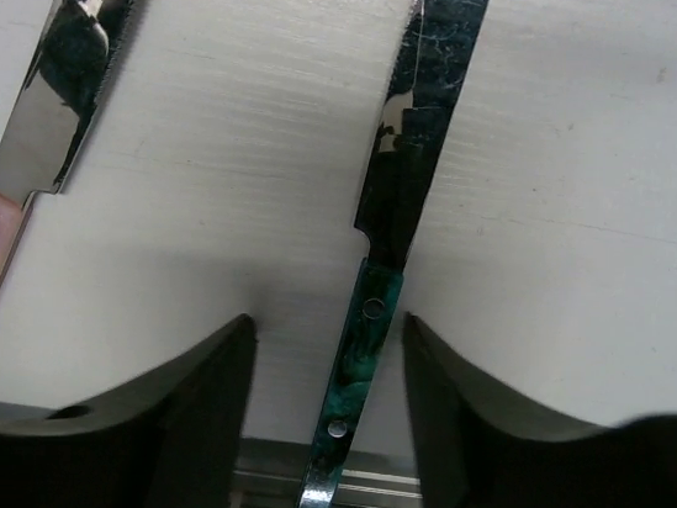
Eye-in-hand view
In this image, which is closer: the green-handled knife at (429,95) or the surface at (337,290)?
green-handled knife at (429,95)
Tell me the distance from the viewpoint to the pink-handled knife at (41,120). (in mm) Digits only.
126
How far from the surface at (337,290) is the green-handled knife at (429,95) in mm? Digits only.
59
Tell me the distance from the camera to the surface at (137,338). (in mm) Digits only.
150
